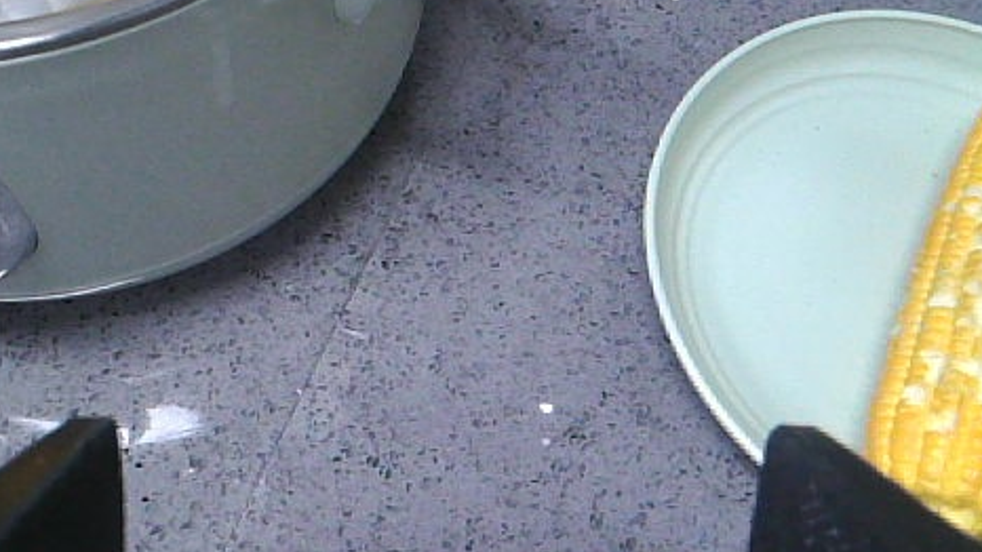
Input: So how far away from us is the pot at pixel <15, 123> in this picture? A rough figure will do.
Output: 23 centimeters
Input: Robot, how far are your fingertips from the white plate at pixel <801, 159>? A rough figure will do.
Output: 29 centimeters
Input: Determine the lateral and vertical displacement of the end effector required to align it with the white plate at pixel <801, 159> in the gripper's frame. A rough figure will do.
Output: right 13 centimeters / down 4 centimeters
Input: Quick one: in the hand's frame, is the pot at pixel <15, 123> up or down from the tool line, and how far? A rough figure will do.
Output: up 1 centimeter
